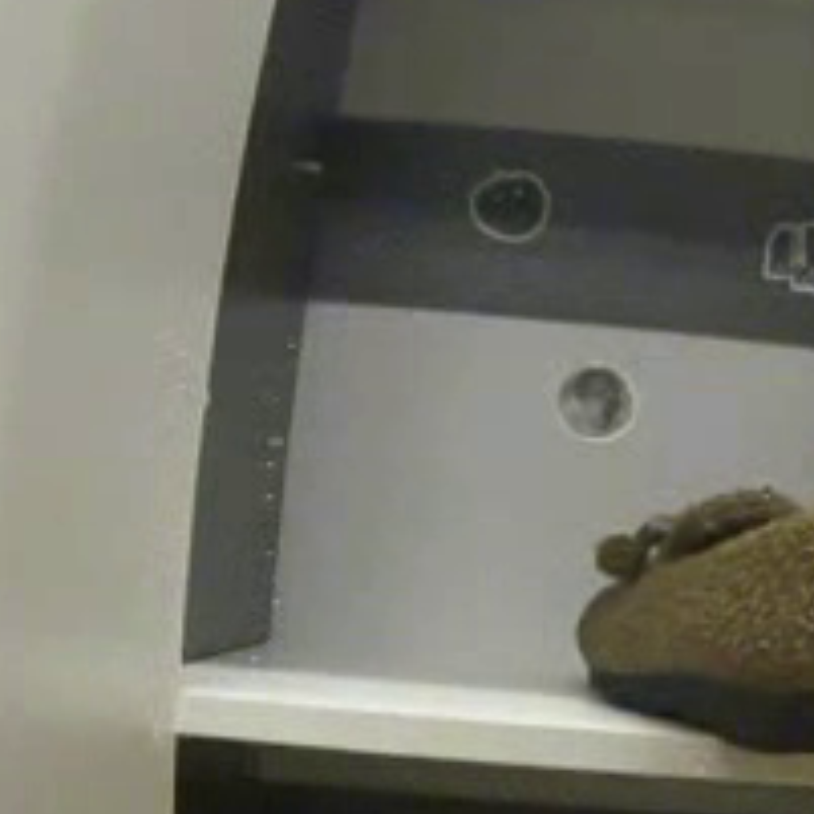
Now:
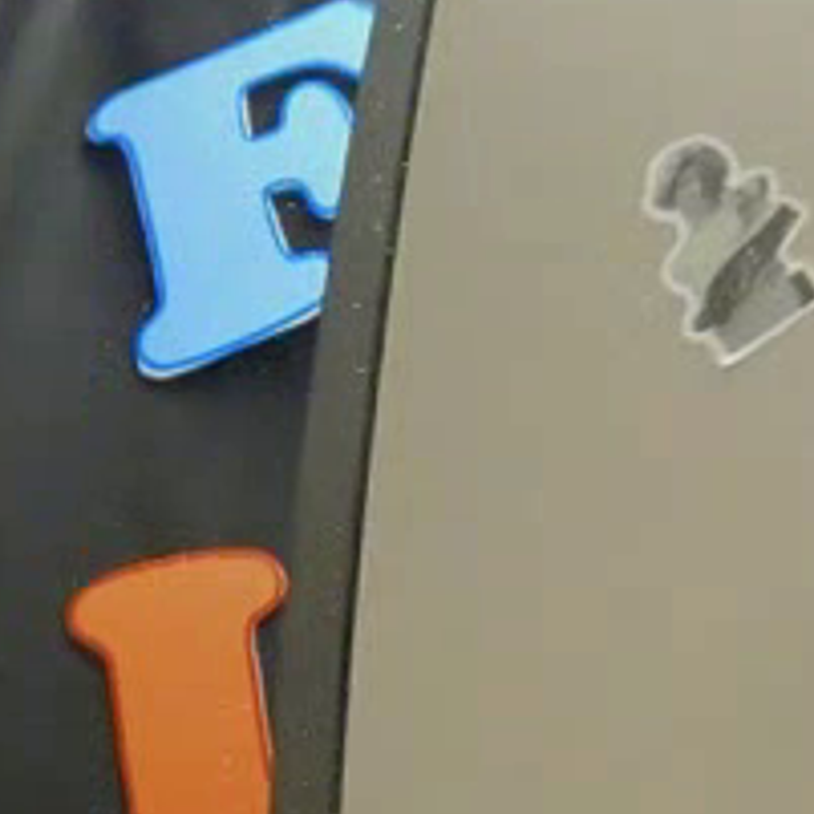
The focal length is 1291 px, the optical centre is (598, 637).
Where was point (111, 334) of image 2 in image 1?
out of view
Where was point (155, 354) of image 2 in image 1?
hidden
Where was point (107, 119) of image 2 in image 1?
out of view
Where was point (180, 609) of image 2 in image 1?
hidden
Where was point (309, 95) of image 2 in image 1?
out of view
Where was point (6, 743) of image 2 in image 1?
out of view
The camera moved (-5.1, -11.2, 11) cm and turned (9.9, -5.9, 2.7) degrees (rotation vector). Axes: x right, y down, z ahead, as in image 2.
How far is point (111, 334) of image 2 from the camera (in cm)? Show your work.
Same point in image 1: out of view, so can't triangulate
Depth ~ 93.8 cm
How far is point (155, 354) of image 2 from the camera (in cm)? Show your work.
Same point in image 1: hidden, so can't triangulate
Depth ~ 94.2 cm
